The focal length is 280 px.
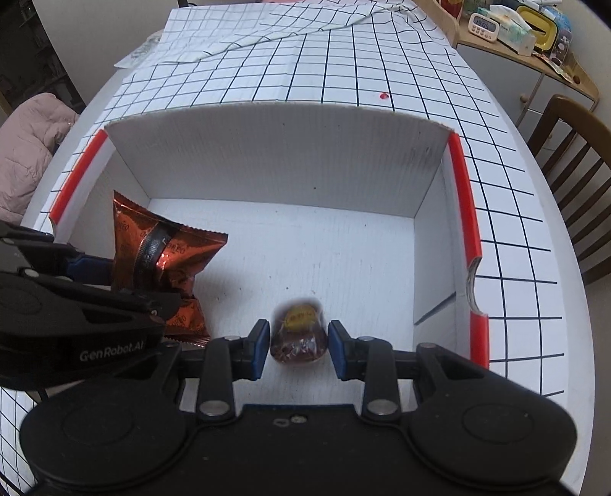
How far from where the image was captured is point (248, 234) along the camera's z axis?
0.249m

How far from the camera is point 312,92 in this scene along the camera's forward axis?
342mm

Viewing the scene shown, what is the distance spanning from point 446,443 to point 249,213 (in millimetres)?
242

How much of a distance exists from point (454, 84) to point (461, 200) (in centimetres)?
37.4

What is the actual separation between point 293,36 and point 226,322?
21.59 inches

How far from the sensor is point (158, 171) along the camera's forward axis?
232 mm

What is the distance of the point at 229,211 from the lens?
0.260 metres

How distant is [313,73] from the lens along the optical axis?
36.6 cm

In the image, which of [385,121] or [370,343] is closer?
[370,343]

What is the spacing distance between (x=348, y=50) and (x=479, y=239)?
0.457 meters

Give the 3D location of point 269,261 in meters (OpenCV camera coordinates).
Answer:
(-0.026, 0.002, 0.238)

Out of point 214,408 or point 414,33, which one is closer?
point 214,408

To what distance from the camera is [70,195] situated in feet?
0.526

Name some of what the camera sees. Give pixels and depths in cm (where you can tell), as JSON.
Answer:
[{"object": "small brown wrapped snack", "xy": [298, 336], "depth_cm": 13.1}, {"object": "pink jacket", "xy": [27, 153]}, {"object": "wooden chair", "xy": [560, 109]}, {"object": "cluttered side cabinet", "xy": [527, 46]}, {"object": "box floor", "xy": [325, 248], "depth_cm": 24.0}]

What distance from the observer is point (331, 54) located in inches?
15.54

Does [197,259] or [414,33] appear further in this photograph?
[414,33]

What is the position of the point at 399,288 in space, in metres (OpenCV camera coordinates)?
(0.081, 0.024, 0.222)

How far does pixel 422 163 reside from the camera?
0.609 ft
